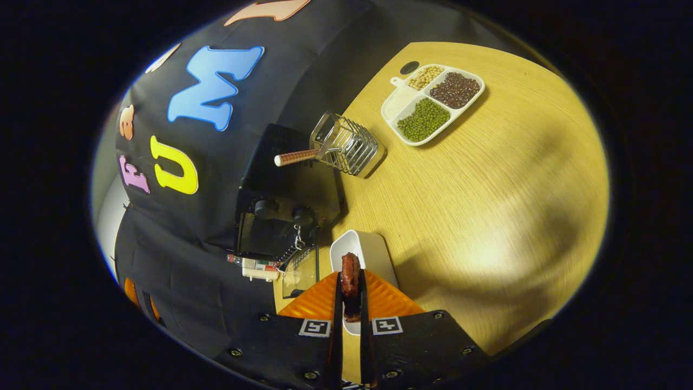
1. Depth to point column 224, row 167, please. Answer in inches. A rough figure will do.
21 in
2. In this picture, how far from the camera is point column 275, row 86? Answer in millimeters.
362 mm
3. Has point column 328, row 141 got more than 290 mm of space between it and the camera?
no
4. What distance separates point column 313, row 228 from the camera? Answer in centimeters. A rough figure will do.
30 cm
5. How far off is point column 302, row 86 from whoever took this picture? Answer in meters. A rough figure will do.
0.38 m
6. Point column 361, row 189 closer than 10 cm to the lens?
no
